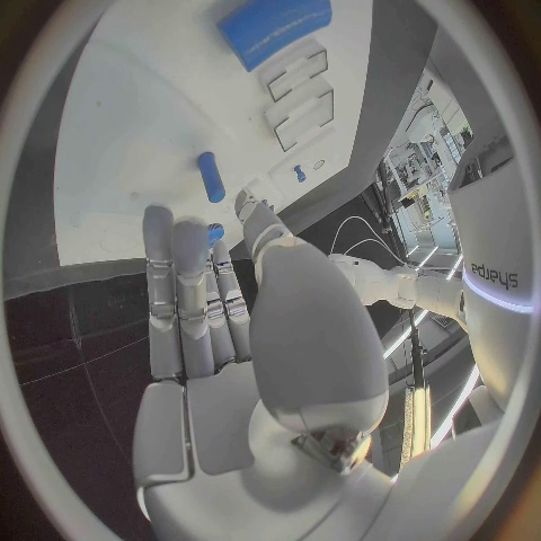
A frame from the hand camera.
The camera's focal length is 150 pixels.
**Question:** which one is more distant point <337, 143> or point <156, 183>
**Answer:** point <337, 143>

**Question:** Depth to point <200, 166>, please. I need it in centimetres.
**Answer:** 12.4 centimeters

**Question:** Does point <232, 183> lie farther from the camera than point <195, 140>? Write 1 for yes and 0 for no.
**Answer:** 1

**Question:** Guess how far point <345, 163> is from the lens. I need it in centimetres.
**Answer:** 28.9 centimeters

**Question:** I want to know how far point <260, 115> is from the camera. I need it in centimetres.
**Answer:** 11.8 centimeters

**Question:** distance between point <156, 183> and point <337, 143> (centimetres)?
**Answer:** 26.8 centimeters

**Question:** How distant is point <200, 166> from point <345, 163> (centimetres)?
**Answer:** 31.8 centimeters

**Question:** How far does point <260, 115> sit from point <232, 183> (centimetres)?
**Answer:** 8.6 centimeters

